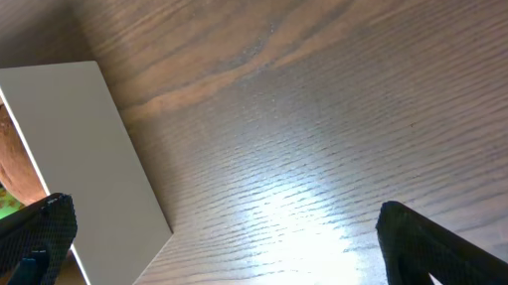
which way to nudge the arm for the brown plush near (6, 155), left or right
Left
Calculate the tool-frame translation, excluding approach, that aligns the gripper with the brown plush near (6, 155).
161 mm left / 61 mm down
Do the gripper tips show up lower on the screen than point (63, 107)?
Yes
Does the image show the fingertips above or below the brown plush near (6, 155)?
Below
